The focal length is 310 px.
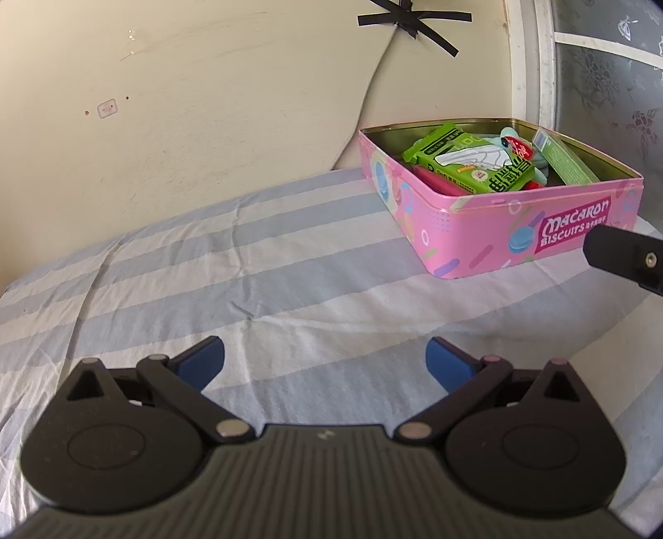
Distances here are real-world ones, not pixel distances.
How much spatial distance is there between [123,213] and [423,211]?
47.6cm

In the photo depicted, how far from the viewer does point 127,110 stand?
35.9 cm

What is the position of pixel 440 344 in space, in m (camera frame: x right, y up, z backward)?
(0.051, -0.033, -0.124)

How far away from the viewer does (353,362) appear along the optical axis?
0.189 metres

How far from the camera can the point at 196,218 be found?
1.433 feet

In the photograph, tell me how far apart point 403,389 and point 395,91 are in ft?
1.539

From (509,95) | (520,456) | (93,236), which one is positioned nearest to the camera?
(520,456)

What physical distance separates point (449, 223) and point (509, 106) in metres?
0.528

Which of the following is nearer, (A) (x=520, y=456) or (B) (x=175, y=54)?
(A) (x=520, y=456)

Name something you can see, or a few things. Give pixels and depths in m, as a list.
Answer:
- striped bedsheet (257, 282): 0.276 m
- tin (497, 232): 0.210 m
- cream wall (187, 125): 0.404 m

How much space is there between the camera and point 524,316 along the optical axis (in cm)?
18.8

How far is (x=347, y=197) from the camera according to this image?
1.293ft

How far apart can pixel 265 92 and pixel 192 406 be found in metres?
0.456

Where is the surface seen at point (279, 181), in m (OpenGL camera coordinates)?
(-0.073, 0.141, -0.496)

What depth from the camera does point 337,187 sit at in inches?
16.93

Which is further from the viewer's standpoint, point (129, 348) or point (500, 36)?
point (500, 36)

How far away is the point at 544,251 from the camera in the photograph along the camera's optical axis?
0.226 metres

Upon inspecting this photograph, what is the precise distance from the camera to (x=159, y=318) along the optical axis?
256mm
